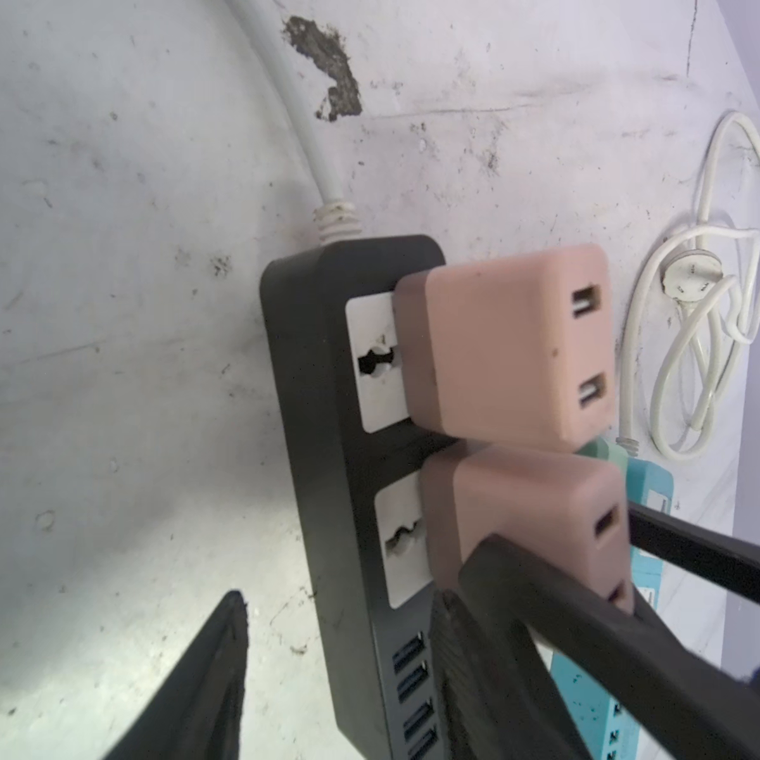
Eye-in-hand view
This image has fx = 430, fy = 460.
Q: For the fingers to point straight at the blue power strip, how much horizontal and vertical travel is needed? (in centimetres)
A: right by 13.3 centimetres and down by 15.8 centimetres
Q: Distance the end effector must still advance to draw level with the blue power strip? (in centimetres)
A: 5.5 centimetres
